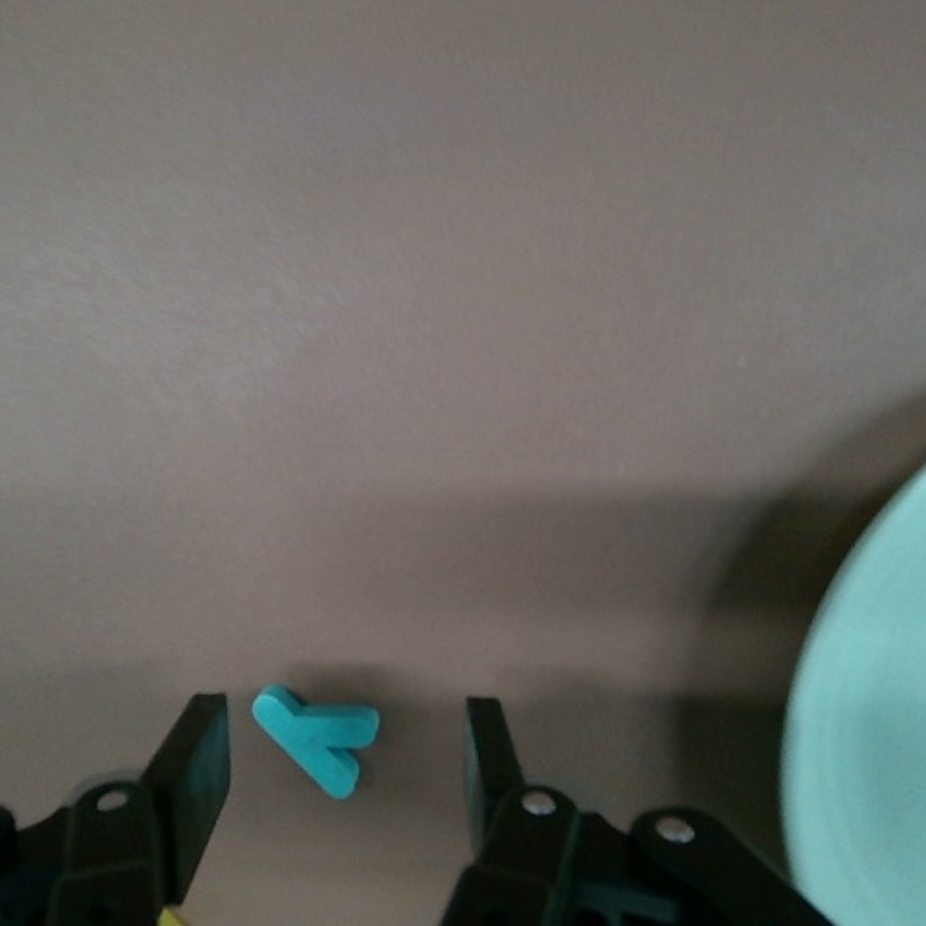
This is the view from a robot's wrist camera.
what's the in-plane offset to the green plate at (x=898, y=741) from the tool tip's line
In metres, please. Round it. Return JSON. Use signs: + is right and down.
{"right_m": 0.13, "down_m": 0.01}
